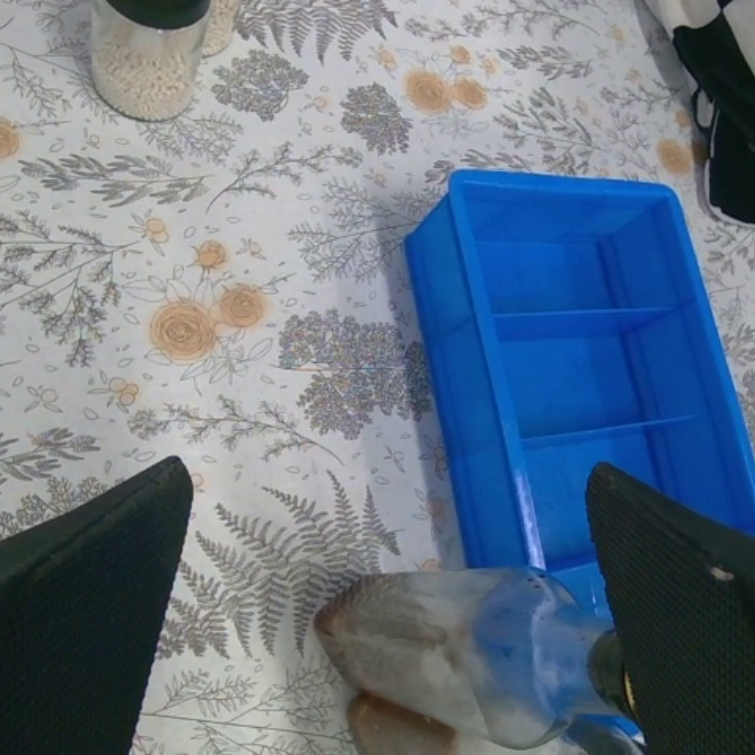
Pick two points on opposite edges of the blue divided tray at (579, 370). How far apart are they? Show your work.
Real size ≈ 20.7 cm
Edge pixels: (441, 417), (719, 344)
Apparent size = √((719 - 441)² + (417 - 344)²) = 287 px
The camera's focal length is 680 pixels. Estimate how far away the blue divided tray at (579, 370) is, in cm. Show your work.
Depth = focal length × real size / apparent size = 680 × 20.7 / 287 = 49.0 cm
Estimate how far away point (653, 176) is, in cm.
63.1
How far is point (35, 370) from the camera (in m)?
0.378
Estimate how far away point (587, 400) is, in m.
0.524
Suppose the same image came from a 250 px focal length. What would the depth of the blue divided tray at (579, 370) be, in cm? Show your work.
Depth = focal length × real size / apparent size = 250 × 20.7 / 287 = 18.0 cm
